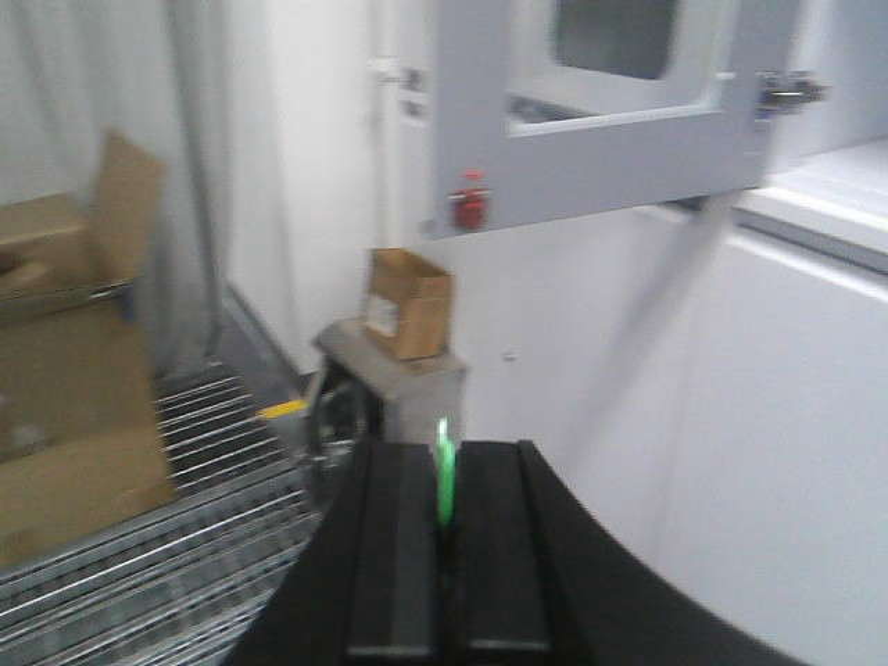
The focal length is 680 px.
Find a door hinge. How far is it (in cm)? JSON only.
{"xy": [787, 90], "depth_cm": 76.1}
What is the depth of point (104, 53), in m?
1.443
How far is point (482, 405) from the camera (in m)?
1.494
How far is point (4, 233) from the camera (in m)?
1.386
